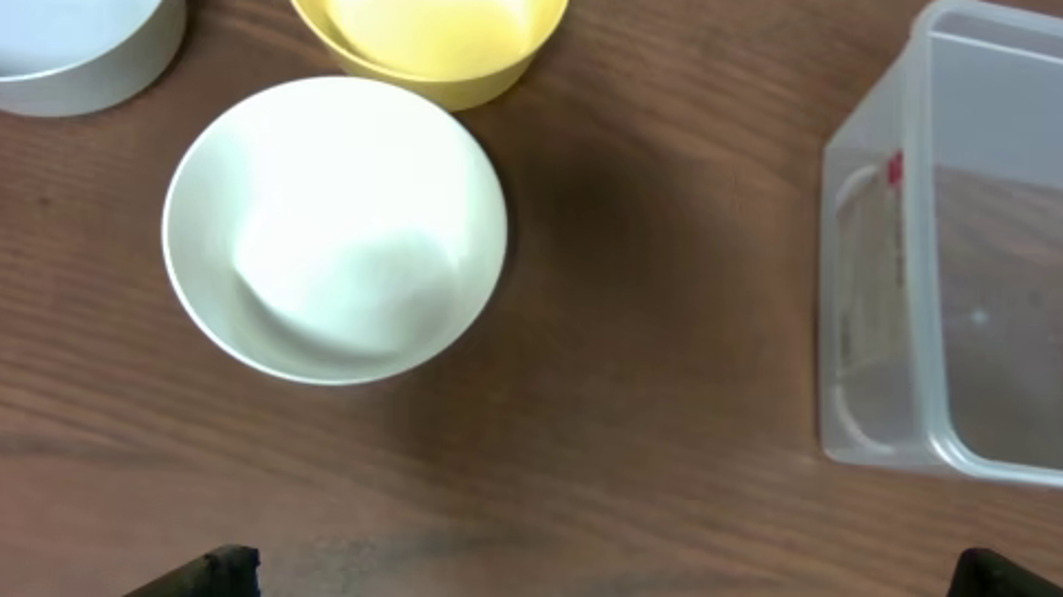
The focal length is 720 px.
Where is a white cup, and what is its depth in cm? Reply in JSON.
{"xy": [336, 210], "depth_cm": 30.2}
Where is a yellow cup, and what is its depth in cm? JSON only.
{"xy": [435, 9], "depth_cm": 33.9}
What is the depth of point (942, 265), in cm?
36.3
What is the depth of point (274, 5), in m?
0.325
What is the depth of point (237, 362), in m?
0.285
